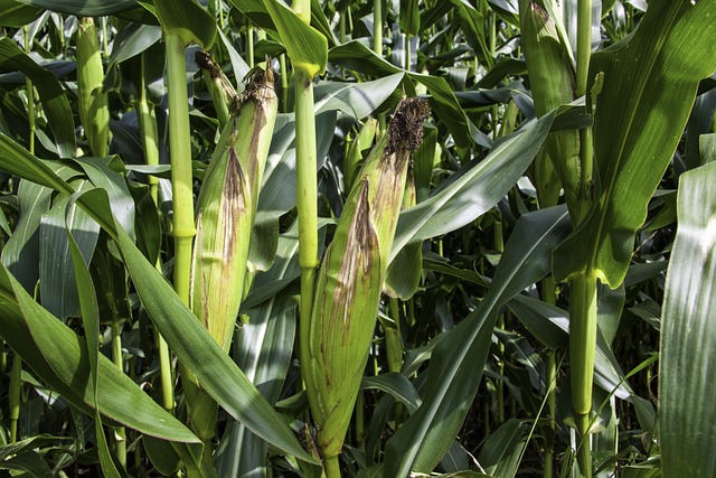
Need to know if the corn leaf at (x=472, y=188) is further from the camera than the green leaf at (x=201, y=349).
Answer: yep
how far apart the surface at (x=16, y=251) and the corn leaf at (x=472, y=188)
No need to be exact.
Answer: about 41cm
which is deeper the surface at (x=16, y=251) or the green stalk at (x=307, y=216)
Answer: the surface at (x=16, y=251)
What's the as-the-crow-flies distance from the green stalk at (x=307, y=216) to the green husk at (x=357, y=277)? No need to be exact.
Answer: about 6cm
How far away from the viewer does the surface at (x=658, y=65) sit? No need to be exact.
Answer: about 79cm
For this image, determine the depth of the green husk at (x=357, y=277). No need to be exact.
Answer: about 77cm
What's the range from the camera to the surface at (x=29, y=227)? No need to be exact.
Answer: about 94cm
